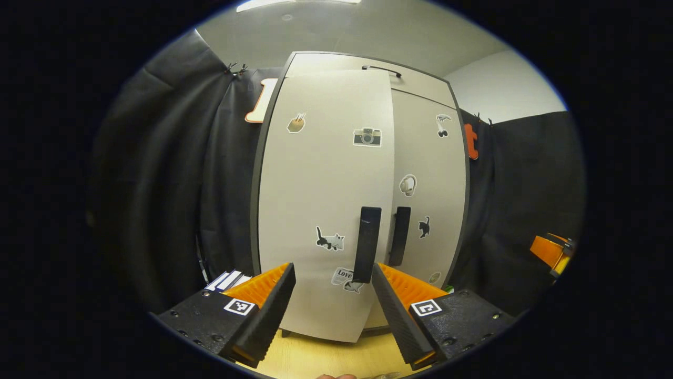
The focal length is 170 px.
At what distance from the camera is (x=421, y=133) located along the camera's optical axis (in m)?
0.322

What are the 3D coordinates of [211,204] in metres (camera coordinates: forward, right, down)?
(0.586, -0.548, 0.060)

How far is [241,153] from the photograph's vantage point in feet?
2.065

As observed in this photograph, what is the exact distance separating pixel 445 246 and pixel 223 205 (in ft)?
2.670

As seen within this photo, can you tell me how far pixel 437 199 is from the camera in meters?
0.318

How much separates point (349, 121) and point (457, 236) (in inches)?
14.94

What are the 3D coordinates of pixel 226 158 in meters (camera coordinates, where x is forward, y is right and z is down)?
(0.613, -0.485, -0.171)

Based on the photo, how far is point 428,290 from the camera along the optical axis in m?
0.087

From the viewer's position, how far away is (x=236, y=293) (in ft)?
0.254

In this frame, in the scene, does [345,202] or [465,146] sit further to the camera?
[465,146]

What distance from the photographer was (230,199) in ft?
2.054

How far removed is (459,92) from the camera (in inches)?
30.58

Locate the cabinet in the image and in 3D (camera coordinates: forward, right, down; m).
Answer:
(420,84), at (0.344, 0.244, -0.354)

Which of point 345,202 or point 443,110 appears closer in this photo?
point 345,202

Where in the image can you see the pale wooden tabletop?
[315,357]

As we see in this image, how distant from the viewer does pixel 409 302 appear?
79 millimetres

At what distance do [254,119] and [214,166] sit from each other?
0.945 ft

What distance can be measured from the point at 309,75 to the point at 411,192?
35.1 cm

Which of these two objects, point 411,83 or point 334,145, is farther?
point 411,83
